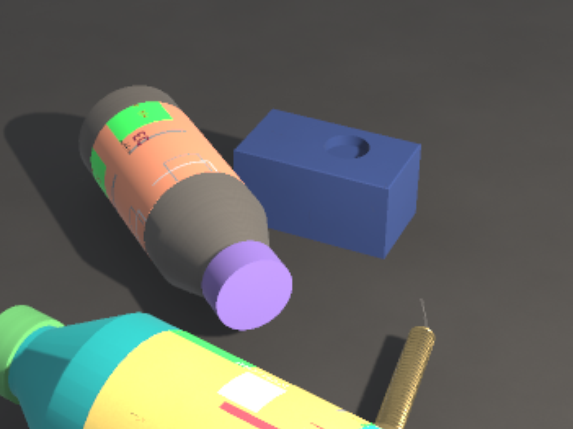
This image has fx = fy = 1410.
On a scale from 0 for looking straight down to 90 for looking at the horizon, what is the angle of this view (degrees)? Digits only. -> 56
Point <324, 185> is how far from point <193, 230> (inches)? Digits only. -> 2.7
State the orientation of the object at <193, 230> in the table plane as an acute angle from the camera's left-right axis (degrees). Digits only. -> 64
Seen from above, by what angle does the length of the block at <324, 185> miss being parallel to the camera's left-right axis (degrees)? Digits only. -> 24
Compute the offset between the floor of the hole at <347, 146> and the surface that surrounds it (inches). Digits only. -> 0.2
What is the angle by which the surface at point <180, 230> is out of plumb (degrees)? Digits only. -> 37
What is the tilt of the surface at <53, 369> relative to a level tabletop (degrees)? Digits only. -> 47
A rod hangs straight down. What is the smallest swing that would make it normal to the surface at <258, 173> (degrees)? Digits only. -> 90
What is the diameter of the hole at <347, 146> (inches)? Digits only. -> 0.7
